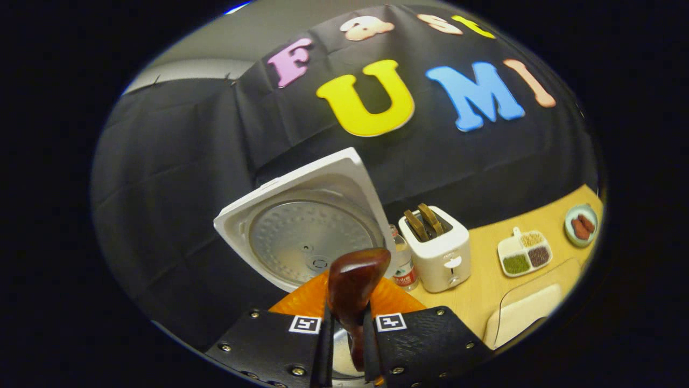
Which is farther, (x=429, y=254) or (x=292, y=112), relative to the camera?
(x=292, y=112)

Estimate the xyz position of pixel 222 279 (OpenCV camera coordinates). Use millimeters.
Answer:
(-502, 370, 489)

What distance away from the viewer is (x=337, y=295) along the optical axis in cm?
7.5

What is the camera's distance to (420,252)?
11.54 inches

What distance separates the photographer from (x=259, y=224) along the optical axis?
21.0 cm

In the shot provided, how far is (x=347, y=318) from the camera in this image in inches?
3.14

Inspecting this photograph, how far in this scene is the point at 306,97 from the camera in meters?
0.58

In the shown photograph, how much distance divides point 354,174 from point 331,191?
0.114 feet

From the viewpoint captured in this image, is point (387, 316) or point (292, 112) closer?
point (387, 316)

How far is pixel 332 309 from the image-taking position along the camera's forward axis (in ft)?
0.26

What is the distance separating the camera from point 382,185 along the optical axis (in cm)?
61.1

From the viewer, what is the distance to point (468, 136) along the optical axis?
432 mm

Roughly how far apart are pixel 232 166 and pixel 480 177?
1105mm

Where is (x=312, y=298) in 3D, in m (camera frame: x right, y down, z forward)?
(-0.021, 0.072, 0.091)

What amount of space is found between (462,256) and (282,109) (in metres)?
0.86

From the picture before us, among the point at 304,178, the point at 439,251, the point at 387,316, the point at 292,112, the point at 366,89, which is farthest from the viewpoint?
the point at 292,112

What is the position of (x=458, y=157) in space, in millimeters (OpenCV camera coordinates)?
(371, -153, 472)

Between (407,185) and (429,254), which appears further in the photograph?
(407,185)

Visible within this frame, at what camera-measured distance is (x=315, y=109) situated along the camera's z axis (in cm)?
59.1

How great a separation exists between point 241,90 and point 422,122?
1008mm

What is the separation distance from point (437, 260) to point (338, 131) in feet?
1.82

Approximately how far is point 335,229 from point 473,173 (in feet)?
1.75

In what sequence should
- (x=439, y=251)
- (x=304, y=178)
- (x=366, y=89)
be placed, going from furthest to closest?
1. (x=366, y=89)
2. (x=439, y=251)
3. (x=304, y=178)
